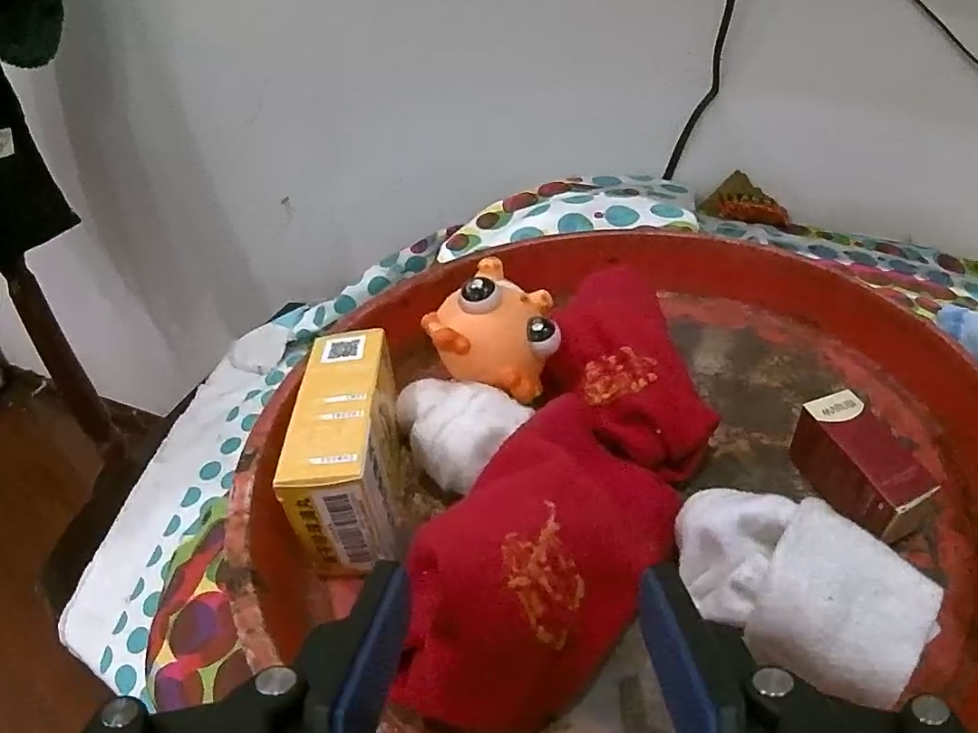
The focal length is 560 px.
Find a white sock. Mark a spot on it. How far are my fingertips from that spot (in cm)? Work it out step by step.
Where the fingertips would meet: at (521, 568), depth ~ 13.1 cm
White sock: at (459, 425), depth ~ 20.2 cm
Ahead = object depth - fingertip depth = 20.2 - 13.1 = 7.1 cm
Right of the fingertips ~ -2.3 cm
Down from the fingertips ~ -3.4 cm
Straight-line distance = sqrt(ahead**2 + right**2 + down**2) = sqrt(7.1**2 + (-2.3)**2 + (-3.4)**2) = 8.2 cm
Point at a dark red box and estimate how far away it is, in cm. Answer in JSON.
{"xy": [847, 449], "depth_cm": 18.4}
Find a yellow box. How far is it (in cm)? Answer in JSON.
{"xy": [338, 475], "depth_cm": 16.3}
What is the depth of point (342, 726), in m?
0.069
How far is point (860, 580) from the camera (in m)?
0.119
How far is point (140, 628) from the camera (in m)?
0.336
